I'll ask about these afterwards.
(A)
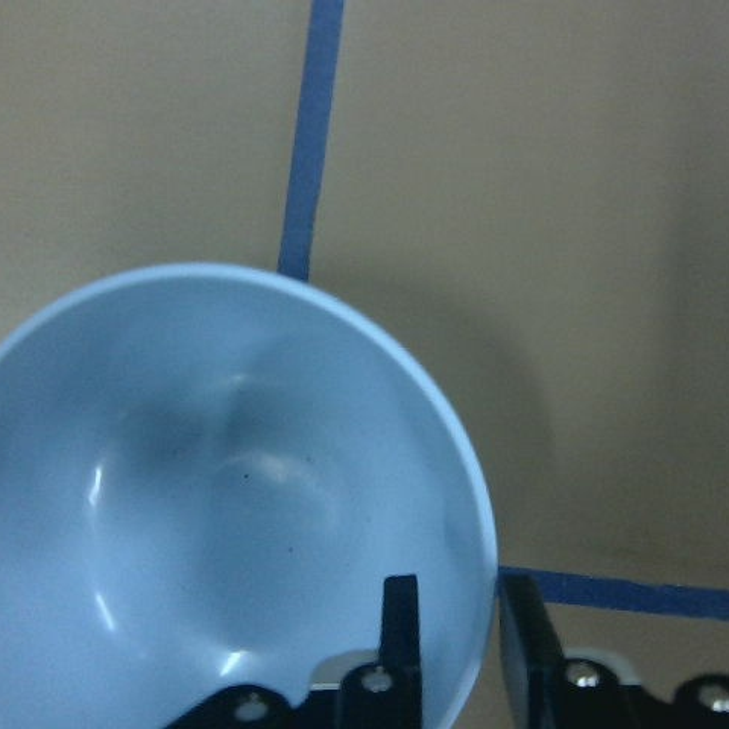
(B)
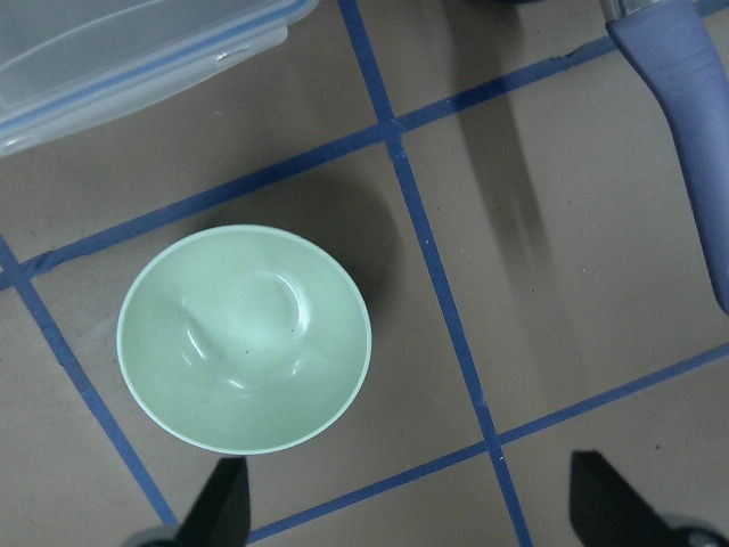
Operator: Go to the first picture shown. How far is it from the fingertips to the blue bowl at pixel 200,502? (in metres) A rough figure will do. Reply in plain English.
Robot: From the fingertips, the distance to the blue bowl at pixel 200,502 comes to 0.08 m.
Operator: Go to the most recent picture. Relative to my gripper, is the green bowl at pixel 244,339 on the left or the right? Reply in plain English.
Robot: Measured against the claw, the green bowl at pixel 244,339 lies left.
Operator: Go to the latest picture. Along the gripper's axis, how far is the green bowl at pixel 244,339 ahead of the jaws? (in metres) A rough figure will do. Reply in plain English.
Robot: The approach depth from the fingertips to the green bowl at pixel 244,339 is about 0.18 m.
